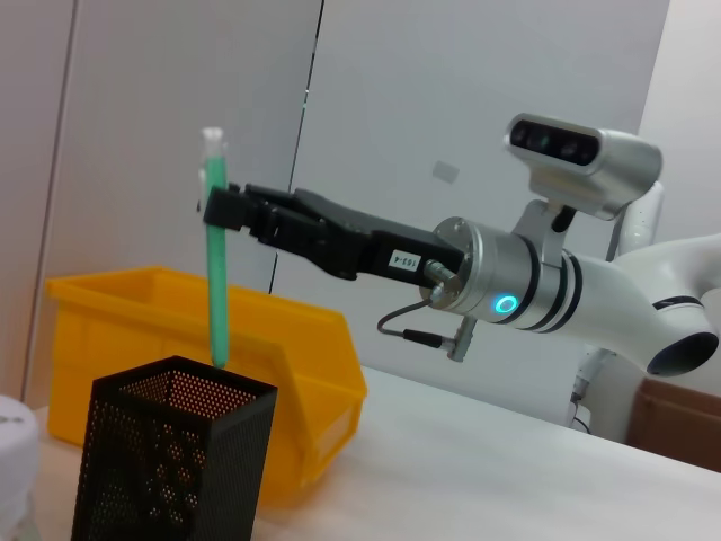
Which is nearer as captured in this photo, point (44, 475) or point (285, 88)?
point (44, 475)

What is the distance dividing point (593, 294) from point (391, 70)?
1.545 ft

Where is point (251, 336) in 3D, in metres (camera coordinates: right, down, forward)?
(-0.066, 0.041, 0.450)

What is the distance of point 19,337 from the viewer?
53.7 centimetres

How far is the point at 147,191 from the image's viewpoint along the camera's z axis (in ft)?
2.104

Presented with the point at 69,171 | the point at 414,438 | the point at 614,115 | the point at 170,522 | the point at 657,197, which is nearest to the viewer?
the point at 170,522

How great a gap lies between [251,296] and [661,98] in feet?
8.054

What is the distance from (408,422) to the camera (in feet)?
2.305

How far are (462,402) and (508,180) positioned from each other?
26.9cm

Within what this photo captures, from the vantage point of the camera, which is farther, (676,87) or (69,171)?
(676,87)

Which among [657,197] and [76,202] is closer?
[76,202]

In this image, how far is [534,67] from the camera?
0.800m

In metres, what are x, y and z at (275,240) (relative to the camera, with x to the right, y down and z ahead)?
(-0.047, -0.020, 0.414)

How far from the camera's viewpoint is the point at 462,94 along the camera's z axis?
0.828 metres

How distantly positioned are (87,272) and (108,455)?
28.0 cm

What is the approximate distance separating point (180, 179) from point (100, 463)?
0.388 metres

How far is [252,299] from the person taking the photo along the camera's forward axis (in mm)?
586

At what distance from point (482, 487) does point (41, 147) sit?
0.444 metres

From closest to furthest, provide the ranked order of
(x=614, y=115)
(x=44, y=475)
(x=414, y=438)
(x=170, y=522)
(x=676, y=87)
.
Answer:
(x=170, y=522) → (x=44, y=475) → (x=414, y=438) → (x=614, y=115) → (x=676, y=87)

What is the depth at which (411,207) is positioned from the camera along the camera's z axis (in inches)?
33.81

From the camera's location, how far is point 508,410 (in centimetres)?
80.8

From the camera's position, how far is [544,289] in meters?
0.464

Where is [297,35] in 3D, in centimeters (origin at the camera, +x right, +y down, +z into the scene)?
(-6.7, -29.0, 84.1)
